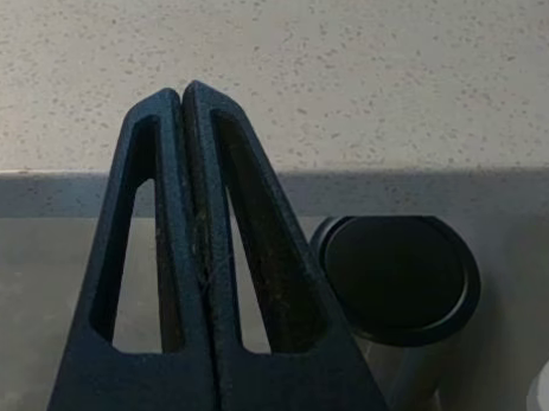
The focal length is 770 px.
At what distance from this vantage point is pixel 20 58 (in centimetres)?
39.3

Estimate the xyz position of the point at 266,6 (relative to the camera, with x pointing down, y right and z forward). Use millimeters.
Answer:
(-113, -6, 430)

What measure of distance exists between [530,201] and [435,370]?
2.136 ft

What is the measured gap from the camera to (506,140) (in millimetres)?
385

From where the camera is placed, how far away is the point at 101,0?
425 millimetres

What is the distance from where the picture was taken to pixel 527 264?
905 millimetres

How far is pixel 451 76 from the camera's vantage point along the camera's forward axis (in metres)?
0.408

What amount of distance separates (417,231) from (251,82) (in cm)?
63.0

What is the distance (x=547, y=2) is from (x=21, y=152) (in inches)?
11.74

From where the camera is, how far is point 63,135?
36.1 cm

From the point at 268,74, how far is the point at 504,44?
0.415ft

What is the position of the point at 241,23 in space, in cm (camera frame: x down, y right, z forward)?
(-10.1, -1.9, 41.9)

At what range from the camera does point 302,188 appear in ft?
1.212

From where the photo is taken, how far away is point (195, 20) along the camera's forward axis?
41.8 centimetres

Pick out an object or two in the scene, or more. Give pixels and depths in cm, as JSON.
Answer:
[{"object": "black-lidded bin", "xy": [400, 275], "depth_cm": 95.4}]
